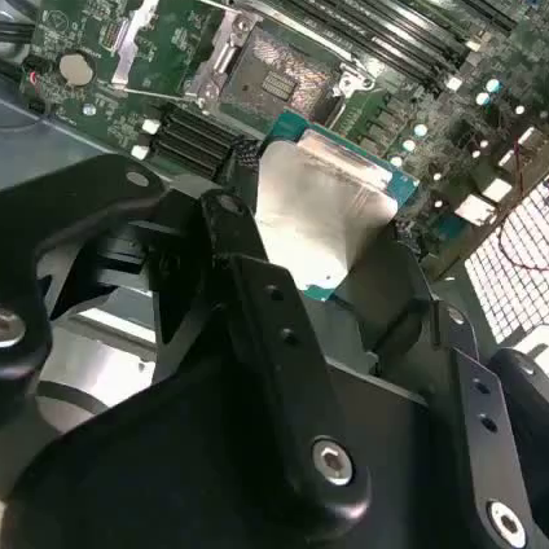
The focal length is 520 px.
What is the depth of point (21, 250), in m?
0.07
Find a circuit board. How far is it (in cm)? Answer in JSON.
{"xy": [414, 40], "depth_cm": 29.9}
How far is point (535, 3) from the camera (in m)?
0.29
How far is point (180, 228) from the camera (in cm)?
10.6
